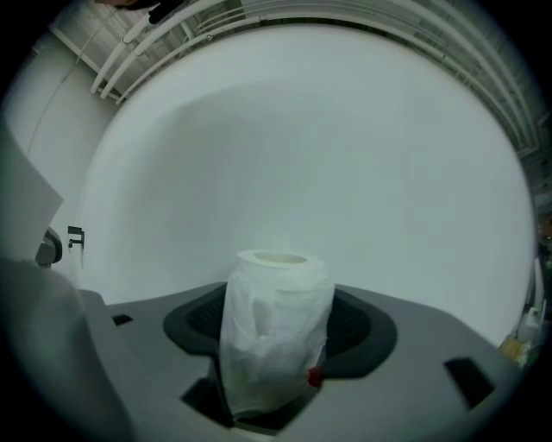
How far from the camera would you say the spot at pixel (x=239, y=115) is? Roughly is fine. 7 in
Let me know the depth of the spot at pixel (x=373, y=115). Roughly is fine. 6 in
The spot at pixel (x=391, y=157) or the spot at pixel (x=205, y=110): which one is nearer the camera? the spot at pixel (x=391, y=157)
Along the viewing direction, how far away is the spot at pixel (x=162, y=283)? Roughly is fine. 6 in
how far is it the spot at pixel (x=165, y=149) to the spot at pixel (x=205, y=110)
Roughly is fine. 4 in
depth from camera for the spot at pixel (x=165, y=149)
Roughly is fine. 7 in
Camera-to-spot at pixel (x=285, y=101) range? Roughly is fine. 7 in
